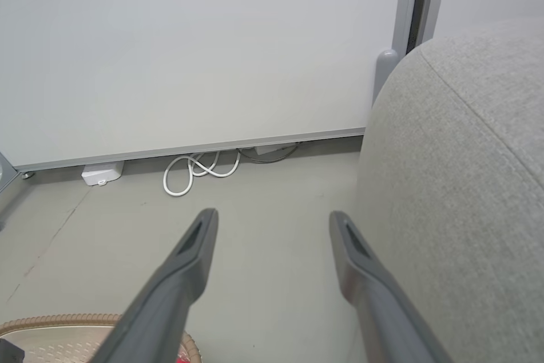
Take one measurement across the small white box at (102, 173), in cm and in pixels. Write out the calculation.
Real size ≈ 9.9 cm
Edge pixels: (82, 176), (121, 172)
Apparent size = √((121 - 82)² + (176 - 172)²) = 39 px
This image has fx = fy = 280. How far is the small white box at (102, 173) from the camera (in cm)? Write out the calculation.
Depth = focal length · real size / apparent size = 280 · 9.9 / 39 = 71.1 cm
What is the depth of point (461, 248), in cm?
15.1
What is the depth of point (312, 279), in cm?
48.3
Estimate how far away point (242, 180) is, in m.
0.69
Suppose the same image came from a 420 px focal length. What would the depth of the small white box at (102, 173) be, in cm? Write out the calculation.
Depth = focal length · real size / apparent size = 420 · 9.9 / 39 = 106.6 cm
